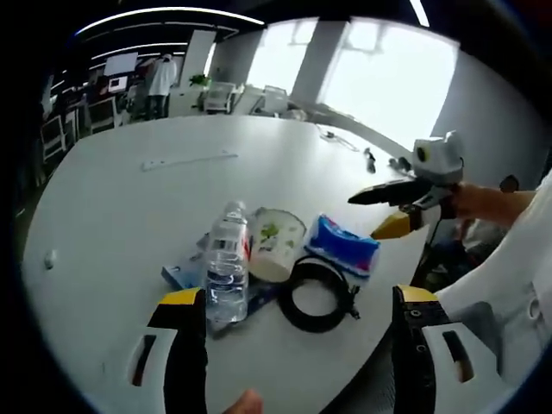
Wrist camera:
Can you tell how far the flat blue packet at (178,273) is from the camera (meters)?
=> 0.18
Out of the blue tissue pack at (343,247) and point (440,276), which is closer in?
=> blue tissue pack at (343,247)
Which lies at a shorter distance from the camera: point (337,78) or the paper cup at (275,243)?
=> paper cup at (275,243)
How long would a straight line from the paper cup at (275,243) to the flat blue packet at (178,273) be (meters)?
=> 0.13
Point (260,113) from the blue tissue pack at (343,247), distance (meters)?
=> 2.07
